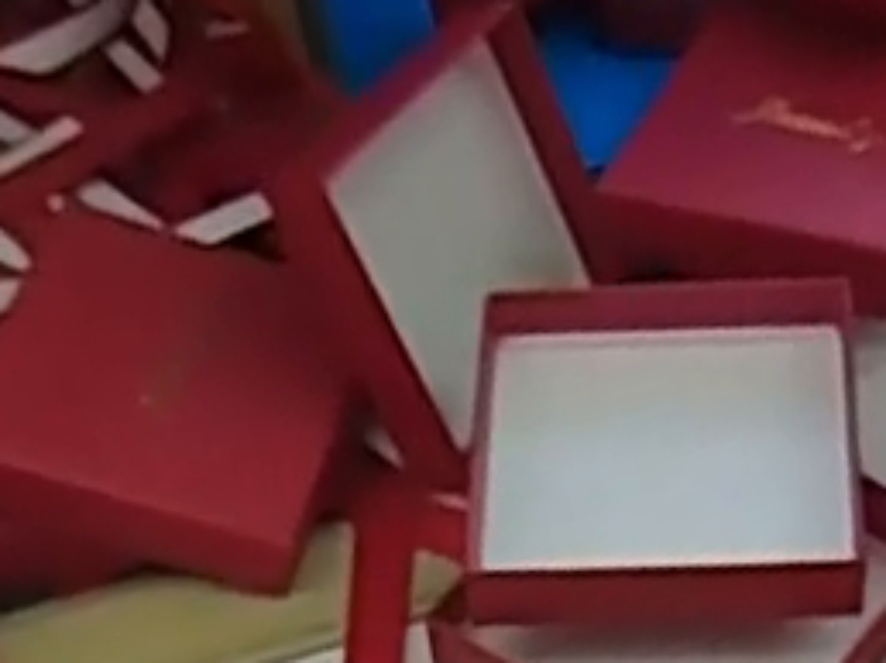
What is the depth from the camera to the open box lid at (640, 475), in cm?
50.7
